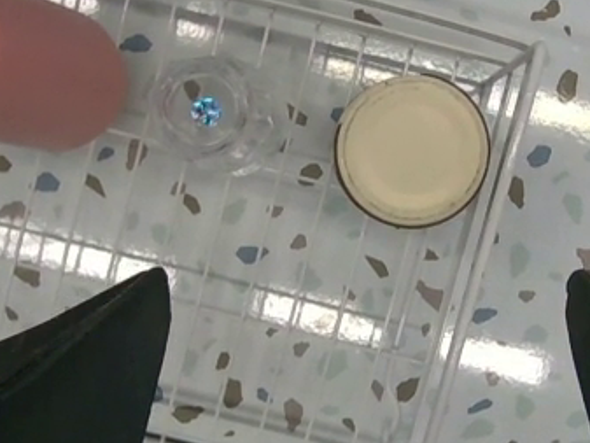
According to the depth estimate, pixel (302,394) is 43.6cm from the camera.
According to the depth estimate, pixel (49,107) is 32.9cm from the camera.
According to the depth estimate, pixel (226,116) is 31.3cm from the camera.
